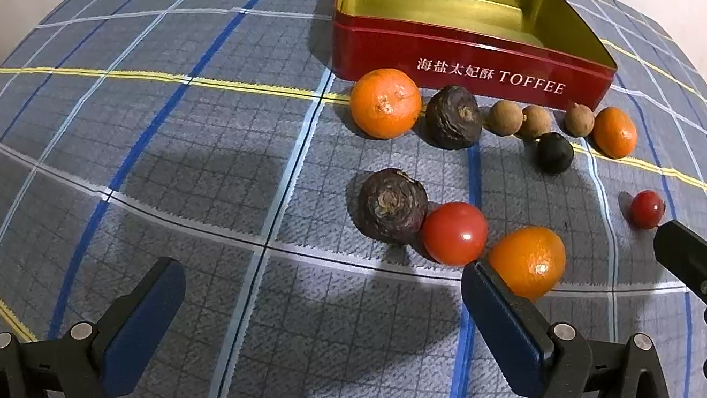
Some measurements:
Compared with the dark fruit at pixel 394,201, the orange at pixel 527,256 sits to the right in the photo.
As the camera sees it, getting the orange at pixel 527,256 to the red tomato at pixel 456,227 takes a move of 3.0 centimeters to the left, 1.2 centimeters up and 1.6 centimeters forward.
